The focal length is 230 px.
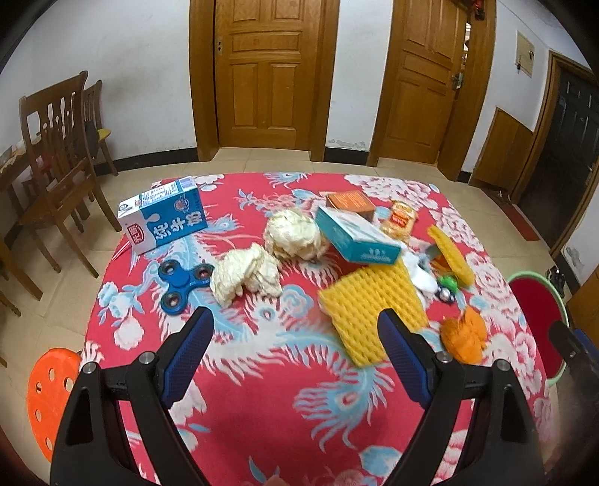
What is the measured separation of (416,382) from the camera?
0.213 feet

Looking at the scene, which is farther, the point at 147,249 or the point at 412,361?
the point at 147,249

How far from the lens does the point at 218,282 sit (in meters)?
0.201

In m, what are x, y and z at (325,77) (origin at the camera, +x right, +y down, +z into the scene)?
(0.192, -1.130, 1.213)

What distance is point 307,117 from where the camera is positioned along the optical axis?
62.61 inches

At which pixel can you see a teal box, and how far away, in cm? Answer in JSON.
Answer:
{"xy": [356, 236], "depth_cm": 17.2}

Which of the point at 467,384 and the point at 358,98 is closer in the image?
the point at 467,384

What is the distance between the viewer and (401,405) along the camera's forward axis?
148 millimetres

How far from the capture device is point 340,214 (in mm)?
220

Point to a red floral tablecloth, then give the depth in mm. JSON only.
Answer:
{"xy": [285, 404], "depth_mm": 152}

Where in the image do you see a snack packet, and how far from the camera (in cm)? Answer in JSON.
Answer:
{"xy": [403, 219], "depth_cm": 29.4}

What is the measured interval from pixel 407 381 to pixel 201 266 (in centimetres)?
22.0

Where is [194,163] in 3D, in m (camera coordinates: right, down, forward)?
(-0.810, -0.669, 1.614)

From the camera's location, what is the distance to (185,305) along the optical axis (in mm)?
204

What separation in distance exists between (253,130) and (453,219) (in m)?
1.762

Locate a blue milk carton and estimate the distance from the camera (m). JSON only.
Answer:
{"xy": [165, 219], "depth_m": 0.244}

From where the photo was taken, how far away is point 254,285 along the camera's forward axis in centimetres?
21.4

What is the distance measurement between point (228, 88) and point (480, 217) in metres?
2.241

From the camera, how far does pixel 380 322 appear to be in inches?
4.35

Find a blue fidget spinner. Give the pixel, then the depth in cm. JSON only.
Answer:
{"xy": [184, 284], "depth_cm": 21.3}

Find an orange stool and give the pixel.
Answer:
(49, 396)

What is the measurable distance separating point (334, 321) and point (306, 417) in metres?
0.083

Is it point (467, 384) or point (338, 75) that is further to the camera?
point (338, 75)
